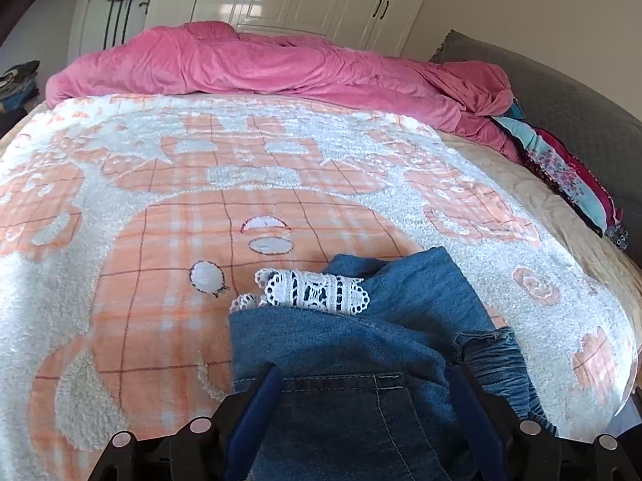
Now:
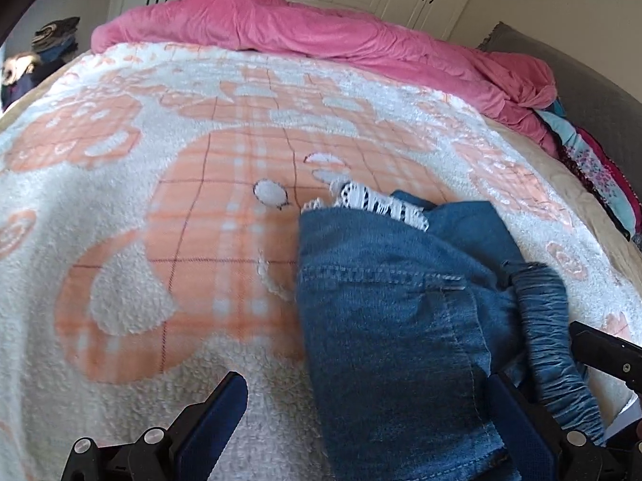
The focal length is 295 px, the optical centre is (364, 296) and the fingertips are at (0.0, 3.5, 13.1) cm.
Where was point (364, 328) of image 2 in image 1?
[296, 445]
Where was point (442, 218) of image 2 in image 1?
[387, 283]
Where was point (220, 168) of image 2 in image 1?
[156, 253]
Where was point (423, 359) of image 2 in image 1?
[356, 473]
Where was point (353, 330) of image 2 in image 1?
[285, 448]
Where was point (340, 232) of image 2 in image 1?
[265, 339]
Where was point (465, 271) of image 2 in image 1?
[408, 358]
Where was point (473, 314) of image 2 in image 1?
[411, 413]
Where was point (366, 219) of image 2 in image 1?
[292, 319]
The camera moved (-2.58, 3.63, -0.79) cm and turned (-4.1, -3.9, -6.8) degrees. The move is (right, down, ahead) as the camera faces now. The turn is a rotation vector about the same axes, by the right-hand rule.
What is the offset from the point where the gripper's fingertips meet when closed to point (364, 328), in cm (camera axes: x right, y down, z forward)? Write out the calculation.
Same point in image 1: (296, 445)
Lens distortion: too large to triangulate
Depth by eye ~ 11.9 cm
Right of the camera = (x - centre x) * depth / focal length = (364 - 364) * 11.9 / 295 = 0.0 cm
Down from the camera = (y - centre y) * depth / focal length = (328 - 296) * 11.9 / 295 = 1.3 cm
Offset = (right, down, depth) - fingertips = (0.0, 1.3, 11.9) - (0.0, 3.5, 13.1) = (0.0, -2.2, -1.2) cm
Would the fingertips close on that exact spot? no
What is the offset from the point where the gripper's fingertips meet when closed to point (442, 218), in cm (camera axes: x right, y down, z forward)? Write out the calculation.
Same point in image 1: (387, 283)
Lens distortion: too large to triangulate
Depth by eye ~ 20.1 cm
Right of the camera ~ 5.6 cm
Down from the camera ~ -5.6 cm
Offset = (right, down, depth) - fingertips = (5.6, -5.6, 20.1) - (0.0, 3.5, 13.1) = (5.6, -9.1, 7.0) cm
Would the fingertips close on that exact spot? no
